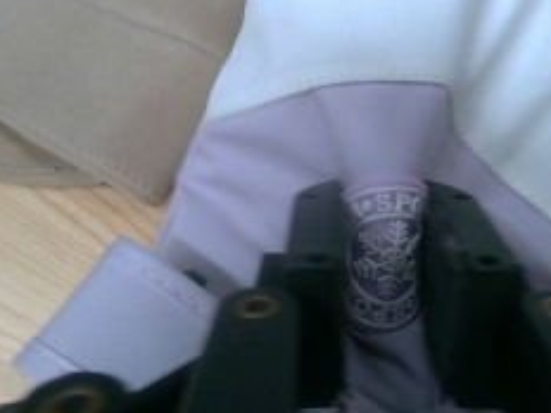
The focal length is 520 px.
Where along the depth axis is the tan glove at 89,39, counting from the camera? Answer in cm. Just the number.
16.4
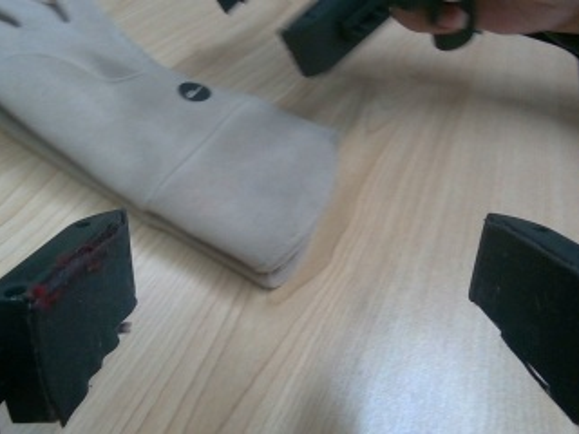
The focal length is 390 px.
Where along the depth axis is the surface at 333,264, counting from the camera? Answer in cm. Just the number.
16.4
